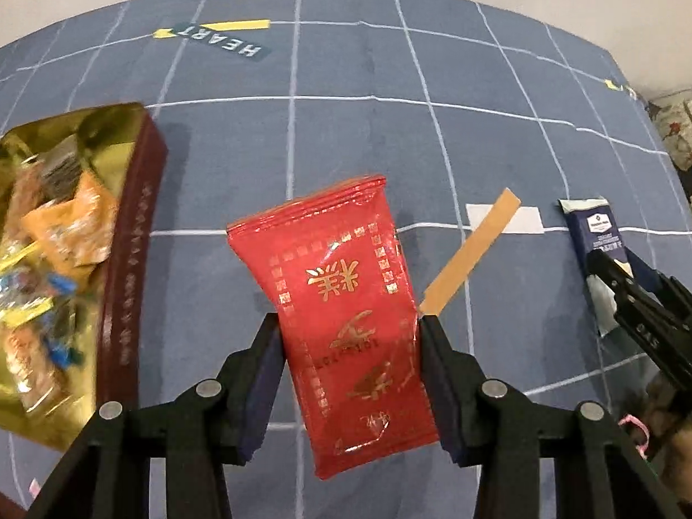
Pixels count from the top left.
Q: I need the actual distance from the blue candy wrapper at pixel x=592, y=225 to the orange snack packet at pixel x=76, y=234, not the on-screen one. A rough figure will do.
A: 40 cm
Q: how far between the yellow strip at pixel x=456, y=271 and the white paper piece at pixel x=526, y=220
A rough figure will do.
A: 9 cm
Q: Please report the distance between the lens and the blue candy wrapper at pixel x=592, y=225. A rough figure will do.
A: 25 cm
